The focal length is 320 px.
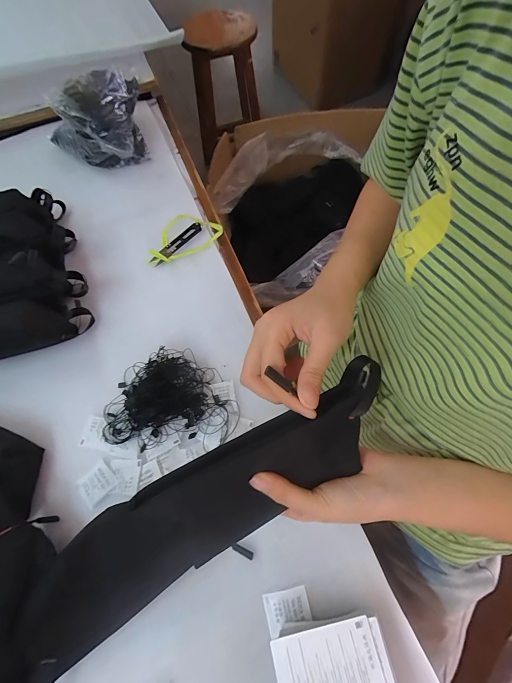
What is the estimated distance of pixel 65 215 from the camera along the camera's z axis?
566 millimetres

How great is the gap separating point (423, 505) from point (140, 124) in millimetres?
768

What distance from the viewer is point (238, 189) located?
2.667 ft

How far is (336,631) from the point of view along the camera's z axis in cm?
28.4

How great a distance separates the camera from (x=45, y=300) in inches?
16.99

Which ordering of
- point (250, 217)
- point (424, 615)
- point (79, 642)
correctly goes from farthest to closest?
1. point (250, 217)
2. point (424, 615)
3. point (79, 642)

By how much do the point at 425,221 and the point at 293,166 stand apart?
36.22 inches

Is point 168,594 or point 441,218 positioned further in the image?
point 168,594

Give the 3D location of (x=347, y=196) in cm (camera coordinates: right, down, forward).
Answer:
(28.9, -46.2, 101.6)

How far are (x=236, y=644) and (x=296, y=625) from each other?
0.205ft

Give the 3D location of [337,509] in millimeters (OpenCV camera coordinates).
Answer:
(63, 130, 249)

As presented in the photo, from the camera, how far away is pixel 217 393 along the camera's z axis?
16.34 inches

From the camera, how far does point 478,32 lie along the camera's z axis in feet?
0.597

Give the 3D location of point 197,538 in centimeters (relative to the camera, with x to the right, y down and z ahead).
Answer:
(-4.7, 15.7, 25.4)

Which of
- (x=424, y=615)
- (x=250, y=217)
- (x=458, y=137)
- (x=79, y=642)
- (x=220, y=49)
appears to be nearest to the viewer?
(x=458, y=137)

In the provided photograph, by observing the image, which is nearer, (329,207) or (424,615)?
(424,615)

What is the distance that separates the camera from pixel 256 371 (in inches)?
9.83

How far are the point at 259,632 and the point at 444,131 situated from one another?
451mm

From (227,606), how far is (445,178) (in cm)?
41.9

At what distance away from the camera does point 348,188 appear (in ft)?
3.331

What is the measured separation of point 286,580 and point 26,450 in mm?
333

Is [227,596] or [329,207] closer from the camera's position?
[227,596]

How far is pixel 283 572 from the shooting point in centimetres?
32.6
